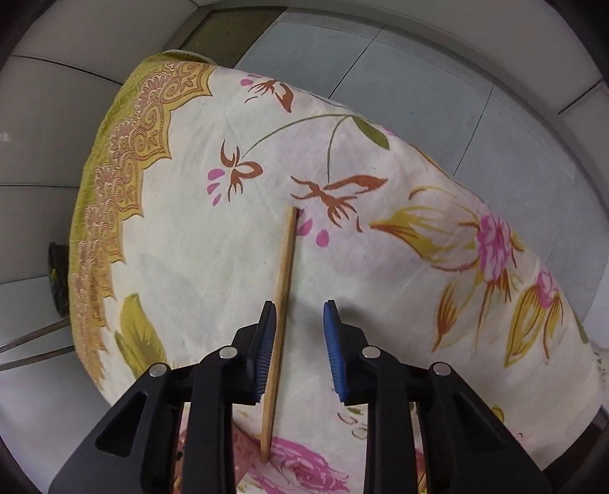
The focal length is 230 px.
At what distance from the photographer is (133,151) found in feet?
0.569

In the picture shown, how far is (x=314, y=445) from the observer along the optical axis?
143 mm

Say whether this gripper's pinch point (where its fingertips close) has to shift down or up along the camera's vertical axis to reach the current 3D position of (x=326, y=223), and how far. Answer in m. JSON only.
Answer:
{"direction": "up", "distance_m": 0.052}

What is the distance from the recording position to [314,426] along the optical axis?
0.461 feet

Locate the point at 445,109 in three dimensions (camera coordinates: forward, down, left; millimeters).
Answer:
(341, -286, -292)

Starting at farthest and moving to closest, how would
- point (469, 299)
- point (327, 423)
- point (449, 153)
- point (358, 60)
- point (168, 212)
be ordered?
point (358, 60), point (449, 153), point (168, 212), point (327, 423), point (469, 299)

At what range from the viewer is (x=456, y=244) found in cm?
10.2

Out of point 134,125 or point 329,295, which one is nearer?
point 329,295

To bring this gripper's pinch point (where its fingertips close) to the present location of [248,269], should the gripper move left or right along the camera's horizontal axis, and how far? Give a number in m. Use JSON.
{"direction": "left", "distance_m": 0.033}

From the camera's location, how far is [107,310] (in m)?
0.217

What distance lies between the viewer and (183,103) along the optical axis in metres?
0.148

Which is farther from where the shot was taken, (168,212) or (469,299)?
(168,212)

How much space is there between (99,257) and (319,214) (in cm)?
27.4

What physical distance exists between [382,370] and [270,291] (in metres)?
0.087

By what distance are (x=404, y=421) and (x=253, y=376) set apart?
5.0 cm

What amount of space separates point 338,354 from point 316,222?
72mm

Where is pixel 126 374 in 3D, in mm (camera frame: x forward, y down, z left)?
(223, 171, 240)

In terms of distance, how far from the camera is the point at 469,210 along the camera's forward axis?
0.324ft

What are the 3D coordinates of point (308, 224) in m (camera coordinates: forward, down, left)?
(0.128, -0.015, -0.004)

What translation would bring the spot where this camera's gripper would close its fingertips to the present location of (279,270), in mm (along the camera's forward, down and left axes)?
(8, -25, 13)

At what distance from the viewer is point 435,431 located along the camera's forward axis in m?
0.045

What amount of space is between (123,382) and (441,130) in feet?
2.285

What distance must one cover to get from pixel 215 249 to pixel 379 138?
123 millimetres

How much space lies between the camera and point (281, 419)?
15.0cm

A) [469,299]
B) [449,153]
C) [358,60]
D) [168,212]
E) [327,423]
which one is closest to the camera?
[469,299]

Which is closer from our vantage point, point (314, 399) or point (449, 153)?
point (314, 399)

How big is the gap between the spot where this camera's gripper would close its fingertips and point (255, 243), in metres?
0.051
